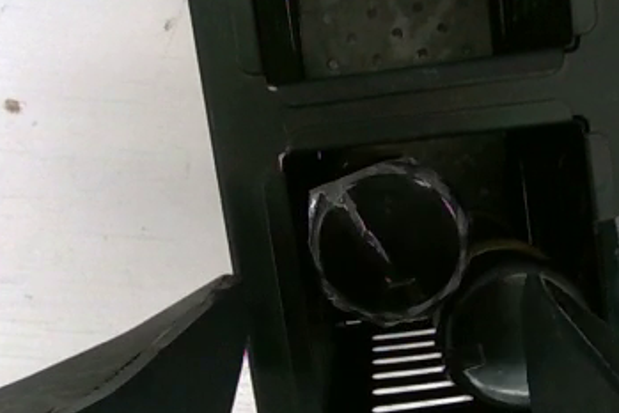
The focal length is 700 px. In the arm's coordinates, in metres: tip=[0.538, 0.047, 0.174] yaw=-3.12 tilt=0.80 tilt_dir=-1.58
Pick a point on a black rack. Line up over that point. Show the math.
Black rack: at (245, 130)
Spot straight below the gripper: (385, 270)
Error right in the picture ~ -0.033 m
Error up in the picture ~ 0.034 m
Picture right, in the arm's axes = (cos(yaw), sin(yaw)) = (cos(-3.12), sin(-3.12)) = (-1.000, -0.022)
Picture up, in the arm's axes = (-sin(yaw), cos(yaw)) = (0.022, -1.000)
Move = error right * picture right + error up * picture up = -0.033 * (-1.000, -0.022) + 0.034 * (0.022, -1.000) = (0.034, -0.033) m
New position = tip + move = (0.538, 0.047) + (0.034, -0.033) = (0.572, 0.014) m
Distance to move = sqrt(0.034**2 + (-0.033)**2) = 0.047 m
Lined up before moving (within 0.02 m)? 0.047 >= 0.02, so no
